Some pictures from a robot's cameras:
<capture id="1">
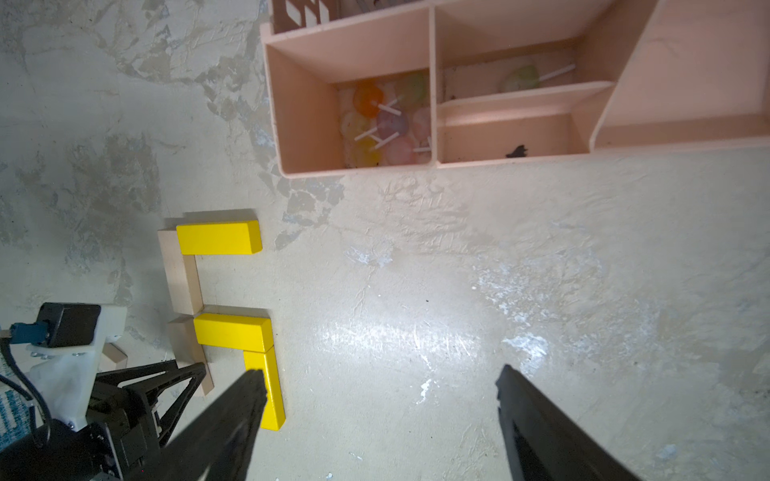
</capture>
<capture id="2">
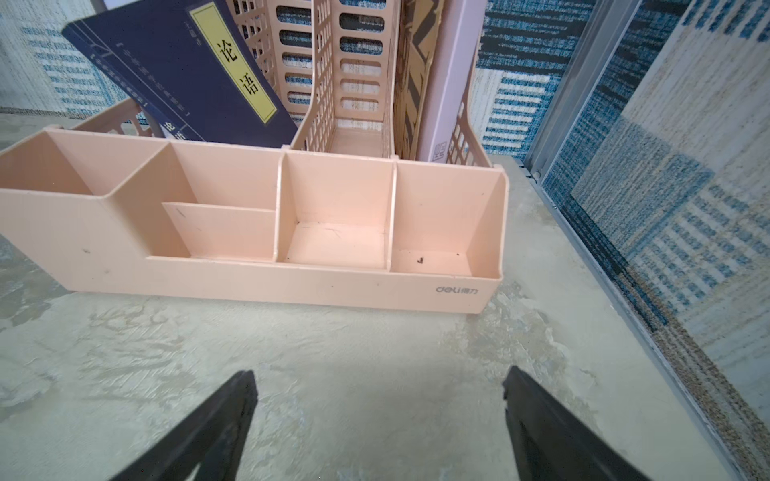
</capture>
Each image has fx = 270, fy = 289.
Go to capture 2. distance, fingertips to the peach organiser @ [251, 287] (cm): 14.1
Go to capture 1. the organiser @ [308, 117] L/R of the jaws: left
